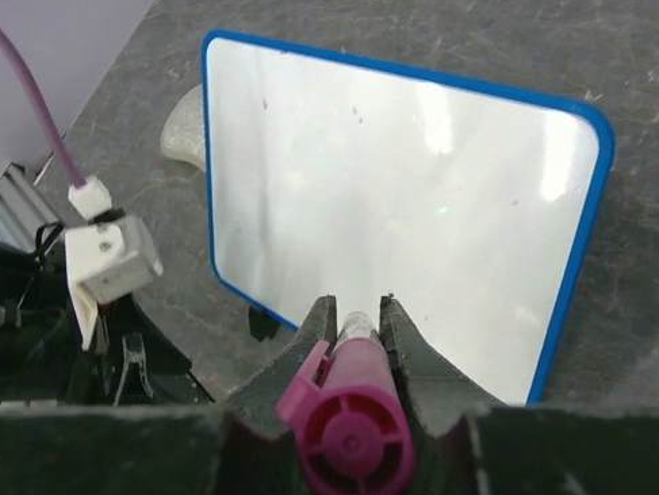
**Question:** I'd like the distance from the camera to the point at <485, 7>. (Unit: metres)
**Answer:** Around 0.443 metres

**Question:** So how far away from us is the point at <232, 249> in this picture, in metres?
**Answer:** Around 0.446 metres

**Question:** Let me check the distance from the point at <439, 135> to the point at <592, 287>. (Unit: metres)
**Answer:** Around 0.156 metres

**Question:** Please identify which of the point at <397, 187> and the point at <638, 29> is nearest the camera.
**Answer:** The point at <397, 187>

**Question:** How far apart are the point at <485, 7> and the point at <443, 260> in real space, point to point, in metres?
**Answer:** Around 0.267 metres

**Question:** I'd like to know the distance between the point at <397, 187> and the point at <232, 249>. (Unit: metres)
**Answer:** Around 0.191 metres

